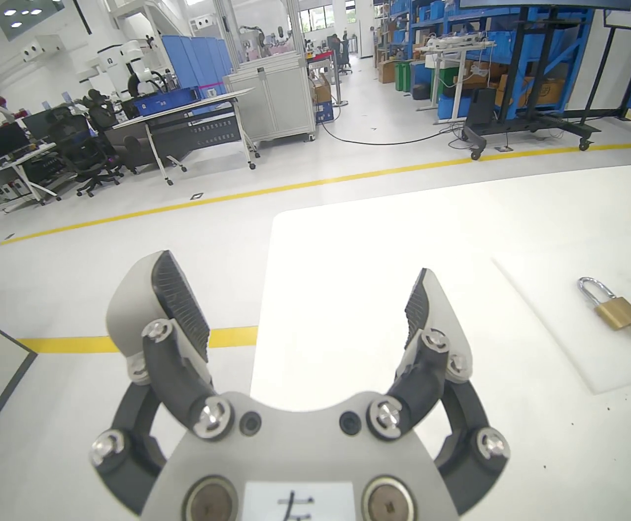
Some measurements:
Estimate the camera's range to pixel 325,35. Tell me briefly. Answer: Pixel 325,35 appears at a camera distance of 18 ft.
Estimate the camera's range to pixel 198,89. Tell me briefly. Answer: Pixel 198,89 appears at a camera distance of 8 ft.
Estimate the camera's range to pixel 376,24. Tell me briefly. Answer: Pixel 376,24 appears at a camera distance of 19 ft.
